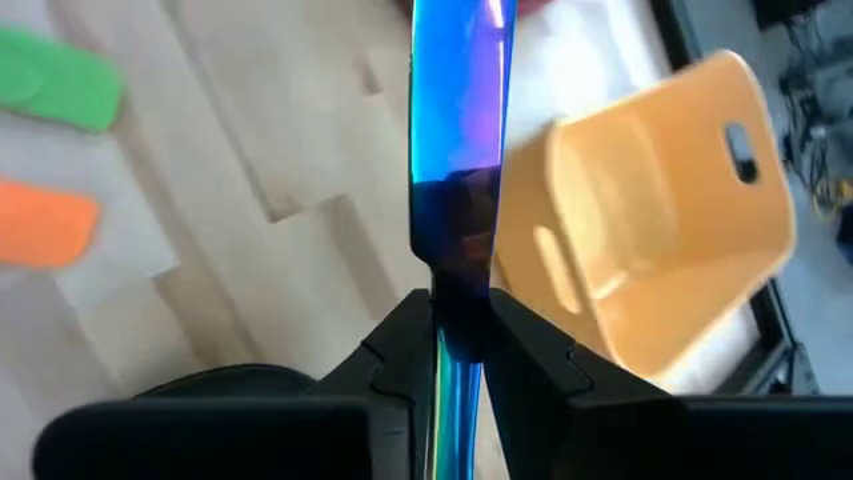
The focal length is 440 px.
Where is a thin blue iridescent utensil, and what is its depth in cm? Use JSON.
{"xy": [460, 27], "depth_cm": 8.0}
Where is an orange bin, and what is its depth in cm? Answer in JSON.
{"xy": [644, 240], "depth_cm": 33.9}
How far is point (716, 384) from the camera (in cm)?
37.6
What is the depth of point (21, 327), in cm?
17.0
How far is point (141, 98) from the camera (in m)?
0.194
